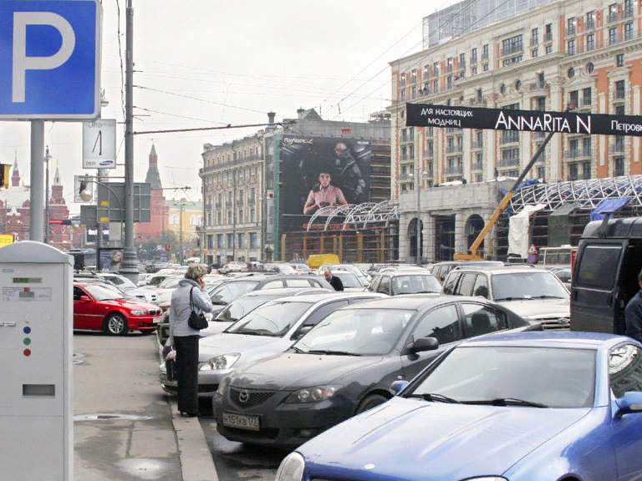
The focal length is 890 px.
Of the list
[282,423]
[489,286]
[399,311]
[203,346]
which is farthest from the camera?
[489,286]

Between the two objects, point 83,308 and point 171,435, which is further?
point 83,308

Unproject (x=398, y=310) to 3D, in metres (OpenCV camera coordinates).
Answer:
(0.84, 0.76, 9.62)

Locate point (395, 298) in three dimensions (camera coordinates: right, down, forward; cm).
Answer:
(86, 67, 1027)

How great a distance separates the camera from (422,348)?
27.7 feet

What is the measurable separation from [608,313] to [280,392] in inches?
209

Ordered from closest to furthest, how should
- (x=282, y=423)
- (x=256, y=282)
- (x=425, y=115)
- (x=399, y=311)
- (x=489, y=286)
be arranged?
(x=282, y=423) → (x=399, y=311) → (x=489, y=286) → (x=256, y=282) → (x=425, y=115)

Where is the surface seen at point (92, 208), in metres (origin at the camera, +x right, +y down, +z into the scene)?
(-9.41, -1.32, 36.45)

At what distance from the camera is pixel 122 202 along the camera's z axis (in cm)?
3094

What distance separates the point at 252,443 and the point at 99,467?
4.74 ft

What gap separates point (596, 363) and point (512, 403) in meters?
0.71

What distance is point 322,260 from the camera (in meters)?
76.4

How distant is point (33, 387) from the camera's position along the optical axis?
611 centimetres

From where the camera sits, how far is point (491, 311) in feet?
34.0

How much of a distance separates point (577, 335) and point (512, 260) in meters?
53.5

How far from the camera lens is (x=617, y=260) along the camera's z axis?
11.6m

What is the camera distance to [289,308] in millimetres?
12669

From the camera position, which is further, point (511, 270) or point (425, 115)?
point (425, 115)

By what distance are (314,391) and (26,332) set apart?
289 centimetres

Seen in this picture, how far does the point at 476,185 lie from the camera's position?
7198cm

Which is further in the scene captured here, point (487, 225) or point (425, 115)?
point (487, 225)

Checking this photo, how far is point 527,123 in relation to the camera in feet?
93.1

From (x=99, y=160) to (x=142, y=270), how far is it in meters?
44.1
